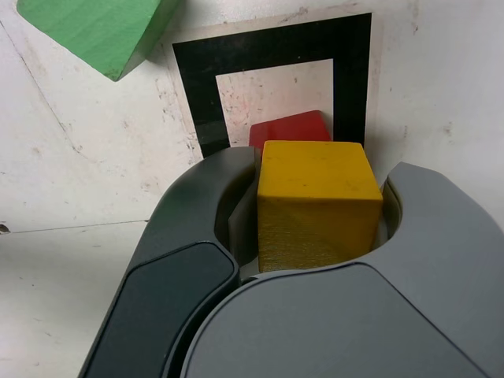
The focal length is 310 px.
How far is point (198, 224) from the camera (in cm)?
8.0
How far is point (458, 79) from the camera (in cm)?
15.5
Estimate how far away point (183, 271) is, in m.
0.069
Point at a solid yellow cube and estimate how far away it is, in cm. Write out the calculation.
Pixel: (319, 194)
Edge pixels: (257, 206), (381, 206)
Size in the image = 381 - 257 = 124 px
Physical size ≈ 3.7 cm
Distance from the camera = focal length * physical size / size in the image = 310 * 3.7 / 124 = 9.2 cm
